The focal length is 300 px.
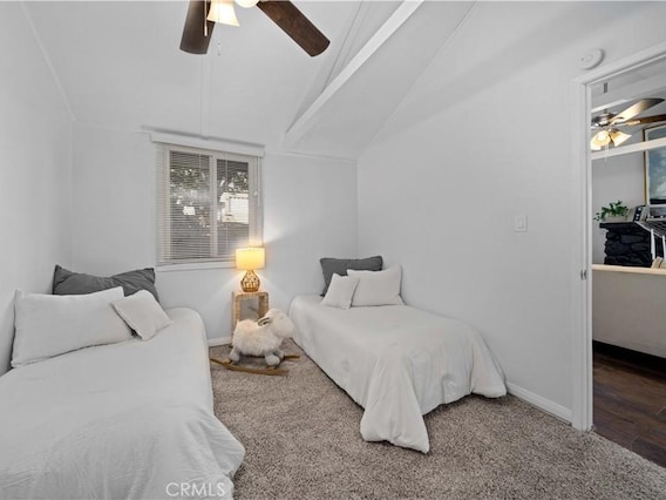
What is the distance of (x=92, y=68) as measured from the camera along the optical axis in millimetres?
2339

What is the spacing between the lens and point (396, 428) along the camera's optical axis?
1647 millimetres

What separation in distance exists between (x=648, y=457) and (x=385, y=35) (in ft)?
9.38

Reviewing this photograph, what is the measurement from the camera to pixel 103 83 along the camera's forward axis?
8.07 ft

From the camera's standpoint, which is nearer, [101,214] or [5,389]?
[5,389]

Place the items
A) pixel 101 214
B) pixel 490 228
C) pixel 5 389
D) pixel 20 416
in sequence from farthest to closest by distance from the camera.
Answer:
pixel 101 214, pixel 490 228, pixel 5 389, pixel 20 416

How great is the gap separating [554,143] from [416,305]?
5.68 ft

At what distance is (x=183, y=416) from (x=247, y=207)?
254 centimetres

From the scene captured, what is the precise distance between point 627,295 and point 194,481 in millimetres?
3652

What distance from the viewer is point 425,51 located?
101 inches

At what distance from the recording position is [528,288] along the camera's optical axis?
204 centimetres

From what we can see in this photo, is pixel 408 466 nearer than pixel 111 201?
Yes

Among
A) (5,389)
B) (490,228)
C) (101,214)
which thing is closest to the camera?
(5,389)

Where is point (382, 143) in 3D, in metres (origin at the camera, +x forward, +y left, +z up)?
(3.48, -0.58, 1.24)

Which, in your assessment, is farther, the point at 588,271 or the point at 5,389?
the point at 588,271

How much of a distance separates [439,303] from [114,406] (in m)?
2.40

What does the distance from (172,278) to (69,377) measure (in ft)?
5.55

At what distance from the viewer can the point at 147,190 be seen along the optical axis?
2.93 m

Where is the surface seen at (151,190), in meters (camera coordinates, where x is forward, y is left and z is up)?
(2.95, 1.79, 0.59)

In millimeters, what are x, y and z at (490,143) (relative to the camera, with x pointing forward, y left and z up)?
(2257, -1192, 801)

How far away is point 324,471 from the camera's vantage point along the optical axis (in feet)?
4.78

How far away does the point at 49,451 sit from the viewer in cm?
98

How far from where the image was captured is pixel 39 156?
6.58 feet
